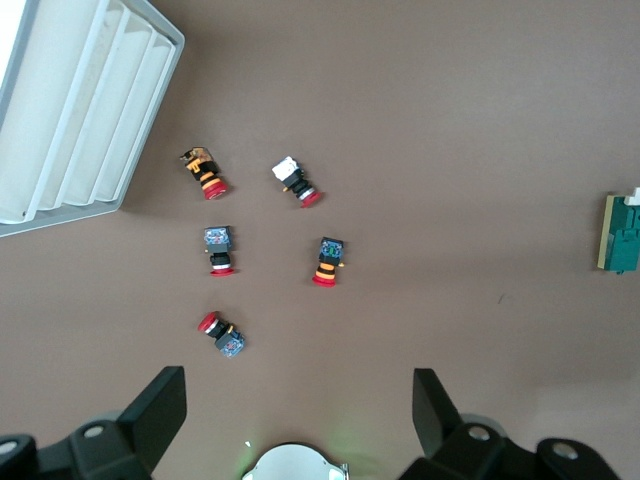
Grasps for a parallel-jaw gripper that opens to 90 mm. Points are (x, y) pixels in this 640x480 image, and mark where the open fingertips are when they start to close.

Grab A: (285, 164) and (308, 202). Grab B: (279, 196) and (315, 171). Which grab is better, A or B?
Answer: B

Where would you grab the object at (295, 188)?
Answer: [[284, 193], [311, 172]]

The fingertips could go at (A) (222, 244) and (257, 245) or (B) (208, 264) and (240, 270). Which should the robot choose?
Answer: B

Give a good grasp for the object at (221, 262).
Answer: [[204, 251], [238, 249]]

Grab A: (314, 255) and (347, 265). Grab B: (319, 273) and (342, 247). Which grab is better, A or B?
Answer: A

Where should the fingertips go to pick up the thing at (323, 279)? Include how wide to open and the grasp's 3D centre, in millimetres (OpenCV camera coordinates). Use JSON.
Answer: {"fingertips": [[312, 256], [349, 264]], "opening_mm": 64, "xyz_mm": [13, 27, 634]}

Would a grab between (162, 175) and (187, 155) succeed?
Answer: No

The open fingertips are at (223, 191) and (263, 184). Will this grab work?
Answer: No

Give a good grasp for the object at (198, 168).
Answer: [[194, 181], [221, 162]]

